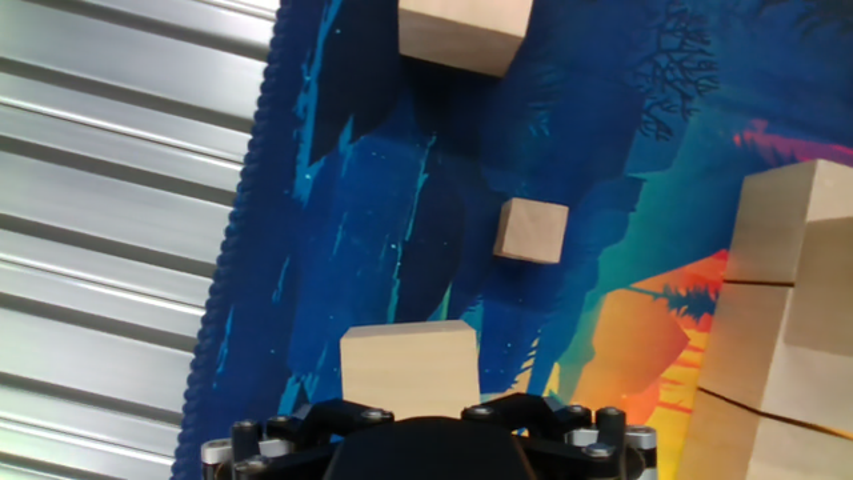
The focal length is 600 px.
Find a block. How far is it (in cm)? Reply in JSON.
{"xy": [409, 375], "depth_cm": 26.7}
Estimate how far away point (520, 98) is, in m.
0.334
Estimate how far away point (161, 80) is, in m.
0.324
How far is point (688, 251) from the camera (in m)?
0.337
